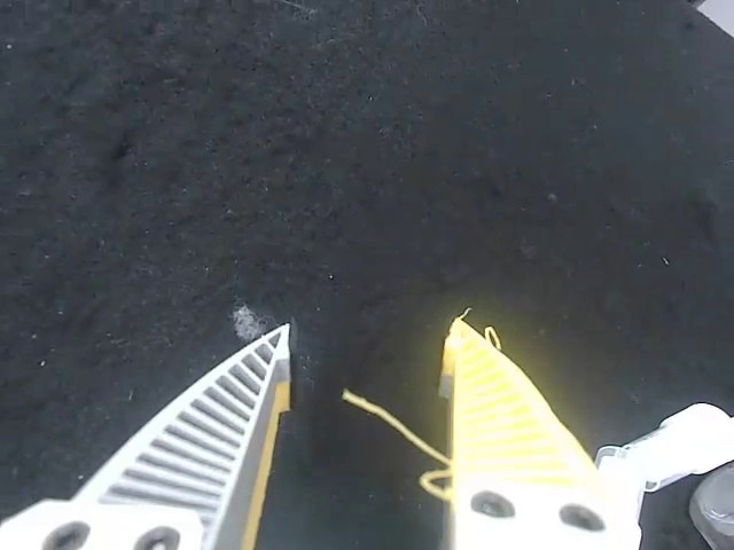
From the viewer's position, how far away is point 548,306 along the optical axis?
0.691ft

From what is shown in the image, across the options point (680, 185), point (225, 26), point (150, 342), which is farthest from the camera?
point (680, 185)

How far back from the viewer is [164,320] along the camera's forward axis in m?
0.163

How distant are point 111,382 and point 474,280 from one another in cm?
13.1

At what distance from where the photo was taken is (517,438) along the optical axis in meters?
0.095

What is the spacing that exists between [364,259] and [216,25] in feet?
0.356

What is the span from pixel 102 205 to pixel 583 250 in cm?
19.0

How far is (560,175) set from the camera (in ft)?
0.775

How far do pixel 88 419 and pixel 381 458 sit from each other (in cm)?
8.9

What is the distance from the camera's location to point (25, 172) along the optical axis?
0.166 meters

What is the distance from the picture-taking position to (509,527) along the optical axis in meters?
0.073

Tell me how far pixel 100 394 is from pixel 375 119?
14.1 cm

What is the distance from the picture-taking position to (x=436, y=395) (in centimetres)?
18.2

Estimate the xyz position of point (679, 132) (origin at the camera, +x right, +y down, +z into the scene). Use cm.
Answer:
(17.1, -7.1, 27.4)

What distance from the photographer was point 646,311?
0.741 feet

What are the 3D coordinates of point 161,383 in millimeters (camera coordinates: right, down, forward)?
(-58, 35, 157)

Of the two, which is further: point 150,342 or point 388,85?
point 388,85

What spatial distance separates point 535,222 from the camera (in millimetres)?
222

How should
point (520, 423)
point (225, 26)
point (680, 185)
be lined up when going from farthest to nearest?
1. point (680, 185)
2. point (225, 26)
3. point (520, 423)

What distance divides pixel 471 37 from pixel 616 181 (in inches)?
3.79

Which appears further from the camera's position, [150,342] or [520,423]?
[150,342]

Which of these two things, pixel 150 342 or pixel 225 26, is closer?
pixel 150 342

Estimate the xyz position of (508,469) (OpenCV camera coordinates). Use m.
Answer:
(0.026, 0.034, 0.089)
